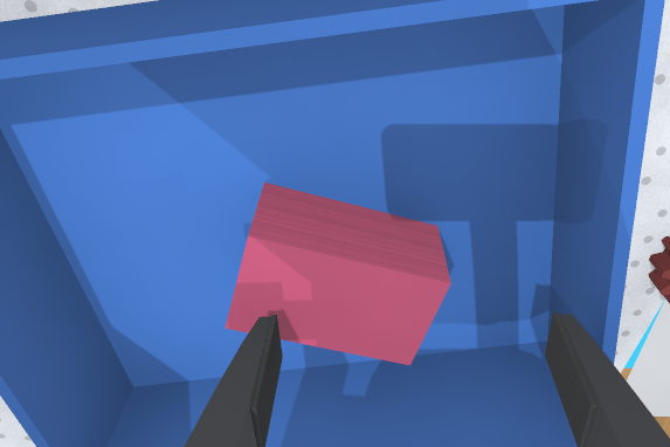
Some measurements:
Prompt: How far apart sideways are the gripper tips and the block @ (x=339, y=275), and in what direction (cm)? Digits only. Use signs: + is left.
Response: 2.2

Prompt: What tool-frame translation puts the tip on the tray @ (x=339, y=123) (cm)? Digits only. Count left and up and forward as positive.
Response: 2.2, 5.2, 3.5

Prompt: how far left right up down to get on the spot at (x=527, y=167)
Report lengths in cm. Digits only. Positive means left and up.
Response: -3.8, 3.6

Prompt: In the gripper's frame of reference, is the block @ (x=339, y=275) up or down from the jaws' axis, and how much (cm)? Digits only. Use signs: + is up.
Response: 1.8

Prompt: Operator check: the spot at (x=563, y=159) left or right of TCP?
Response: right

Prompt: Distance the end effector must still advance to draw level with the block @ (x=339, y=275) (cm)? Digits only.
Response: 0.6

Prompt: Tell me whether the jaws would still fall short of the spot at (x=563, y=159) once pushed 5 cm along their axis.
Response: No.

